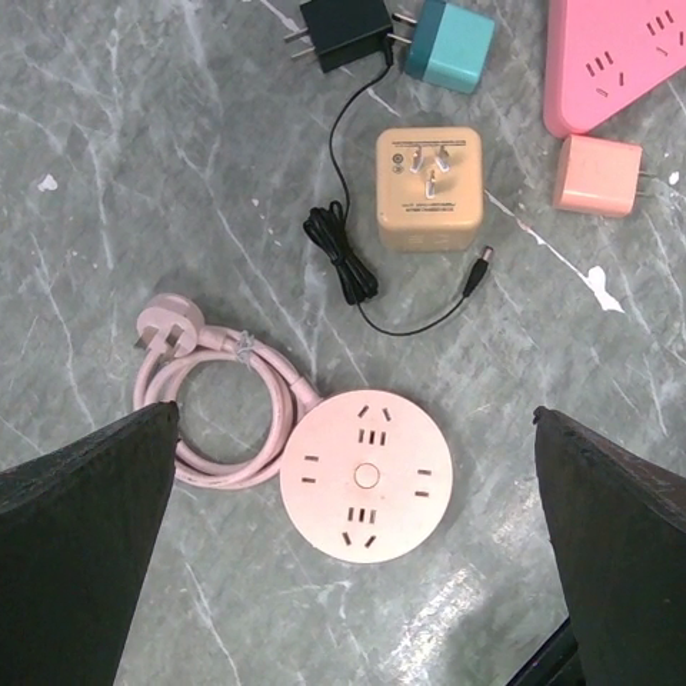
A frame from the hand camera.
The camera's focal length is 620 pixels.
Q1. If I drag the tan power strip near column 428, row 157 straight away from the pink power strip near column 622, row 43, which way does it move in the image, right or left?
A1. left

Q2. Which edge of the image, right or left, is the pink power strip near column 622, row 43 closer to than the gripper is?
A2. right

